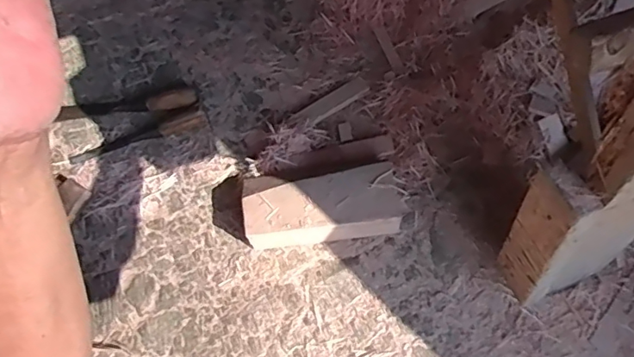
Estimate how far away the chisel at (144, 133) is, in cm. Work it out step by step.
Opposite edges: (69, 158), (205, 117)
Actual size ≈ 25.7 cm
Size in the image = √((205 - 69)² + (158 - 117)²) = 142 px
Focal length ≈ 510 px
Distance from the camera = focal length · actual size / size in the image = 510 · 25.7 / 142 = 92.3 cm
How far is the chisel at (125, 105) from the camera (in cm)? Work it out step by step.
Opposite edges: (55, 119), (197, 94)
Actual size ≈ 27.3 cm
Size in the image = √((197 - 55)² + (119 - 94)²) = 144 px
Distance from the camera = focal length · actual size / size in the image = 510 · 27.3 / 144 = 96.7 cm
